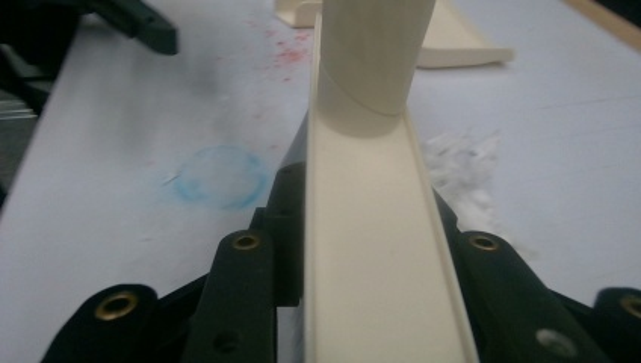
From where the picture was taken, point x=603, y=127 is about 23.4 centimetres away.
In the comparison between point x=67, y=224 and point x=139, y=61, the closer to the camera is point x=67, y=224.
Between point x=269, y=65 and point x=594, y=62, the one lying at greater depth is point x=594, y=62.
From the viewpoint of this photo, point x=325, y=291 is 6.7 centimetres away.
